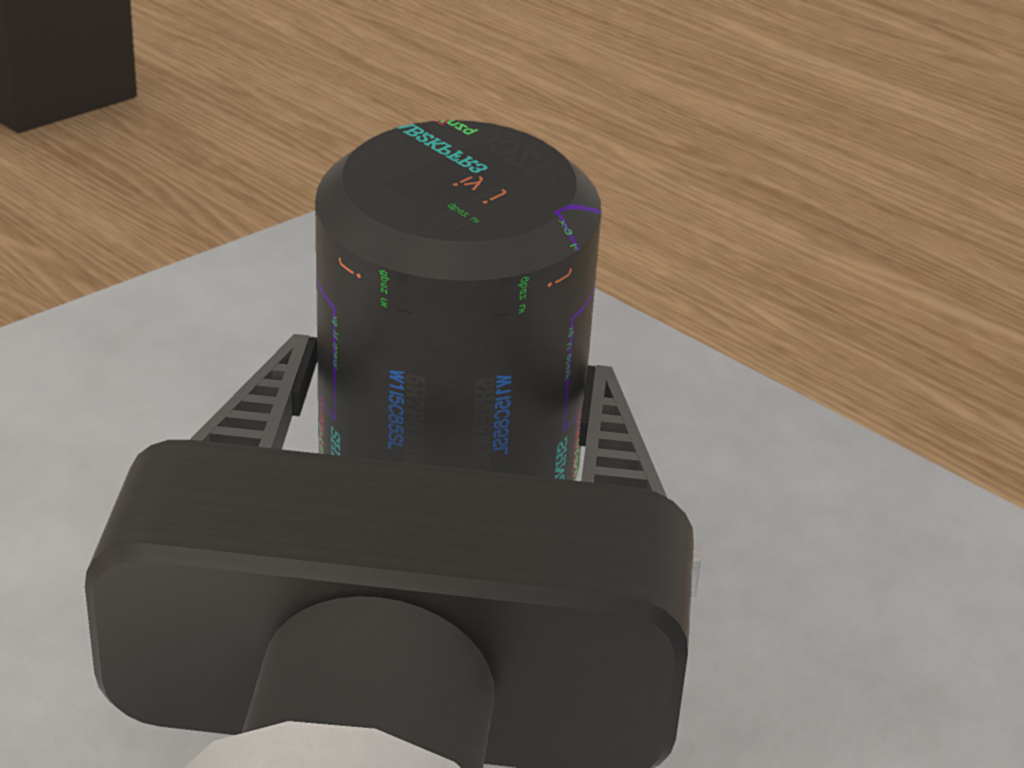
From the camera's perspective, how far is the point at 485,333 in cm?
43.3

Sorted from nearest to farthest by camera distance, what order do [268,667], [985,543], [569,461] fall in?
1. [268,667]
2. [569,461]
3. [985,543]

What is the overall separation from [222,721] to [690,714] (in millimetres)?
179

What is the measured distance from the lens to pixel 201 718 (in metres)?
0.404

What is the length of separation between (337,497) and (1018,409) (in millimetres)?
2047

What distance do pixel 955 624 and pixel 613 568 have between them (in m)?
0.233

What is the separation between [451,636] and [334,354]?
0.331 feet

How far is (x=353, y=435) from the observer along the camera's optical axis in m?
0.461

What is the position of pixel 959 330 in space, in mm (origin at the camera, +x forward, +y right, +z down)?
(2496, 564, -67)

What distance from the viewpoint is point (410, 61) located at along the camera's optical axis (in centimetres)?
317.4

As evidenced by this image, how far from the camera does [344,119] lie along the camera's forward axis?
2975 millimetres

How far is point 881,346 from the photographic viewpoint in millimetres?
2455

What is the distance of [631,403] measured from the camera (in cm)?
68.1

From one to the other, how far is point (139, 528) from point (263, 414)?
0.069m

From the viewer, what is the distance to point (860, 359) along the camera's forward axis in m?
2.426

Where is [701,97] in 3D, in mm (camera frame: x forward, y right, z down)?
(3092, 296, -447)

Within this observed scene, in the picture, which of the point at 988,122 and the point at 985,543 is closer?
the point at 985,543

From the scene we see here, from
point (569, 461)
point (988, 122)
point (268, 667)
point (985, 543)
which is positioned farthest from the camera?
point (988, 122)

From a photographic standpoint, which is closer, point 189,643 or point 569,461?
point 189,643

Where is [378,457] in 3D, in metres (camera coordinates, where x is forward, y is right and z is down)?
(0.459, -0.031, 0.017)

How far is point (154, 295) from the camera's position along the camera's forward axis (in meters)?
0.733

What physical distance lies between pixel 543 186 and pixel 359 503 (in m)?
0.094

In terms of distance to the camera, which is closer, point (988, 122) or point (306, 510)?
point (306, 510)
